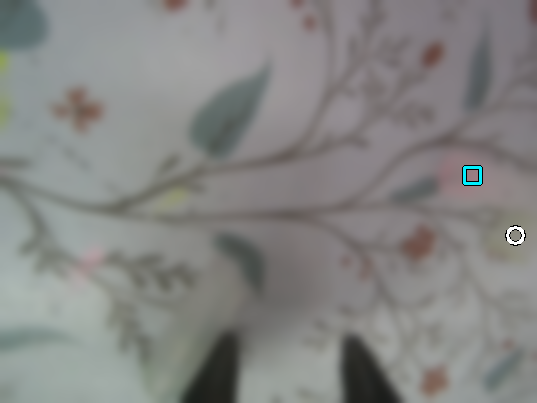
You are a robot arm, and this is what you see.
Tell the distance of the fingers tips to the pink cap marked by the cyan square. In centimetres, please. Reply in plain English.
From the end effector fingertips to the pink cap marked by the cyan square it is 9.3 centimetres.

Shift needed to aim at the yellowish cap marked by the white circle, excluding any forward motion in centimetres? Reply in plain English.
For a straight-on approach to the yellowish cap marked by the white circle, shift the end effector 10.8 centimetres to the right and 1.0 centimetres up.

